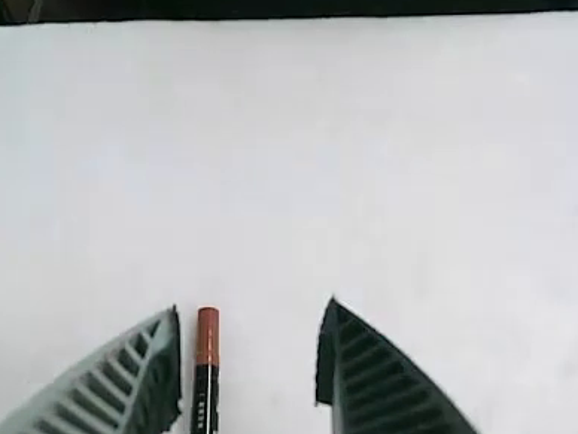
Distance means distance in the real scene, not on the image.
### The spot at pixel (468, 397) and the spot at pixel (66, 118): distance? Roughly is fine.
approximately 9 inches

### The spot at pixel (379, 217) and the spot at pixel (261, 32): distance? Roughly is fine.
approximately 6 inches

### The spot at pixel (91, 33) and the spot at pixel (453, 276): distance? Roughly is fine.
approximately 10 inches

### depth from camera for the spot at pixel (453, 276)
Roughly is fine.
approximately 12 inches

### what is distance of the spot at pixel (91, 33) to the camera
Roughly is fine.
approximately 16 inches

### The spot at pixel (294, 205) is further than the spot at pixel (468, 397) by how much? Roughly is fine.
approximately 2 inches

